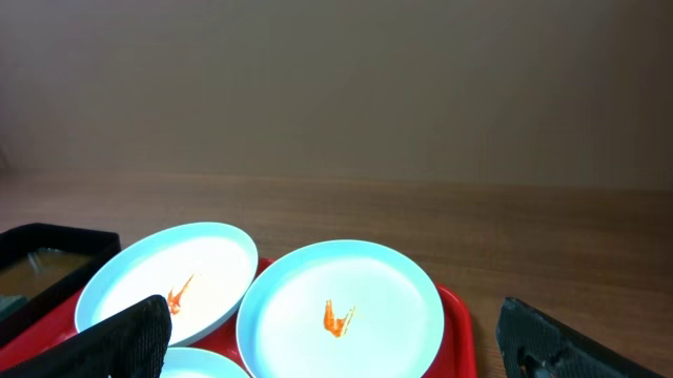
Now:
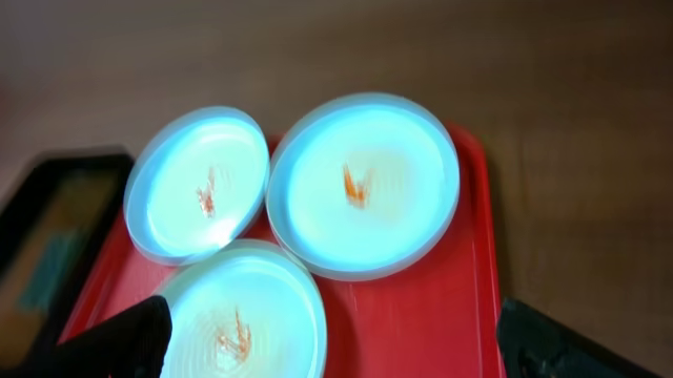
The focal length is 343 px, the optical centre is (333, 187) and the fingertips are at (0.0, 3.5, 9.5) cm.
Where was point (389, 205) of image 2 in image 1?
[367, 344]
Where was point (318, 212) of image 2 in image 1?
[289, 337]
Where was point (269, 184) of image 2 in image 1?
[247, 299]
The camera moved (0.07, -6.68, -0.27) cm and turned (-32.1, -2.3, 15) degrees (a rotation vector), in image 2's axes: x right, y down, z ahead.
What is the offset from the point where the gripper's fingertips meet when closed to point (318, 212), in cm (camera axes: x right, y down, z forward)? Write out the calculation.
In image 1: (289, 337)
Lens distortion: small
Corrected for the turn = (289, 337) rotated by (32.1, 2.3, -15) degrees = (319, 142)
Disparity in y = 142 − 212 = -70 px
Pixels from centre = 142 − 187 = -45 px
Depth = (focal length × move down − pixels from centre × move ahead) / disparity = (343 × (-6.68) − (-45) × (-0.27)) / (-70) = (-2291.24 − 12.15) / (-70) = -2303.39 / (-70) = 32.9 cm
Right of the camera = (x − centre x) × depth / focal length = (318 − 333) × 32.9 / 343 = -1.4 cm
Down from the camera = (y − centre y) × depth / focal length = (212 − 187) × 32.9 / 343 = 2.4 cm
From the fingertips = (right, down, depth) − fingertips = (-1.4, 2.4, 32.9) − (0.0, 3.5, 9.5) = (-1.4, -1.1, 23.4) cm
Would closing now pinch that exact spot? no
